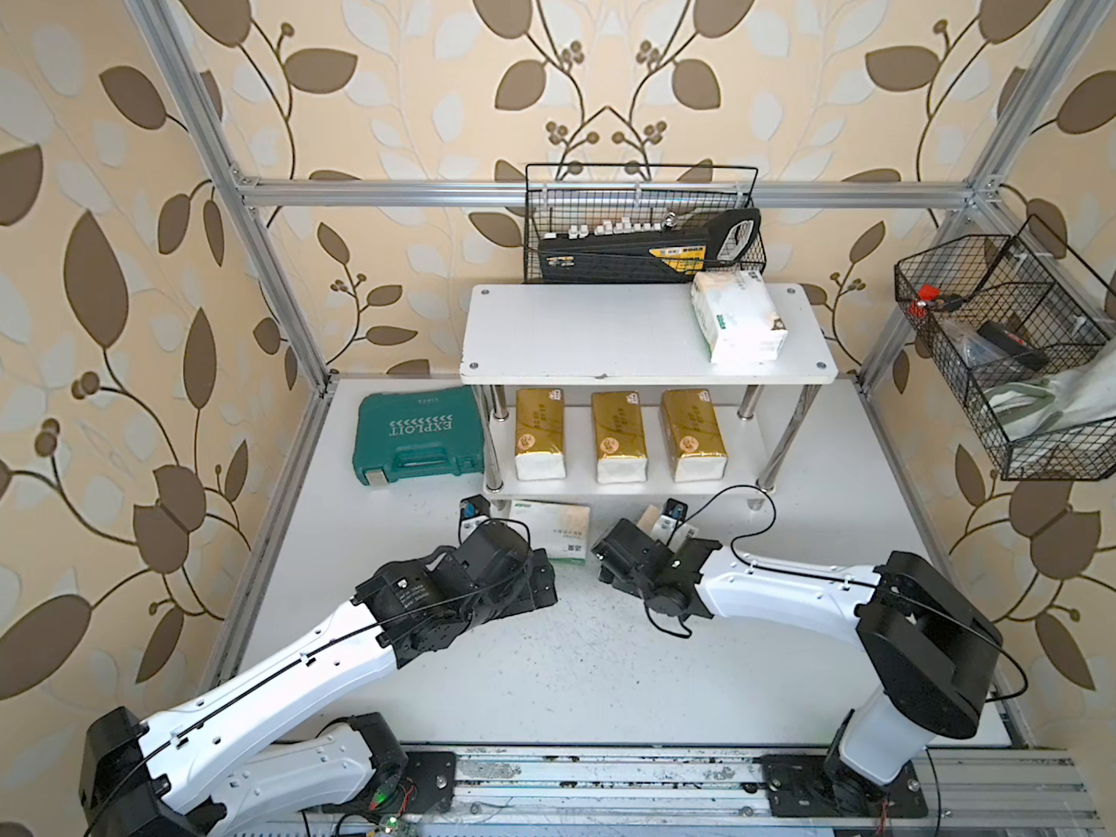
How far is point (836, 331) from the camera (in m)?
1.175
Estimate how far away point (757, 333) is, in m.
0.732
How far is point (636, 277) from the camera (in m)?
0.873
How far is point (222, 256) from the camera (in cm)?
93.8
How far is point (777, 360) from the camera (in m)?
0.763
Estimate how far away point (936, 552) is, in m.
1.026
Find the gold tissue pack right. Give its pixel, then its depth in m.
(697, 448), 0.935 m
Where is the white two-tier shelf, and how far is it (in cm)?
(584, 341), 79.6 cm
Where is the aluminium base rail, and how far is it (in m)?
(508, 806), 0.740 m
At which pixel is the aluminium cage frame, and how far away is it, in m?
(263, 204), 0.966 m
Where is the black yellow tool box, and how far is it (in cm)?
(666, 248), 81.9 cm
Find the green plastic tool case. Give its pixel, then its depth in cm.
(422, 432), 107.0 cm
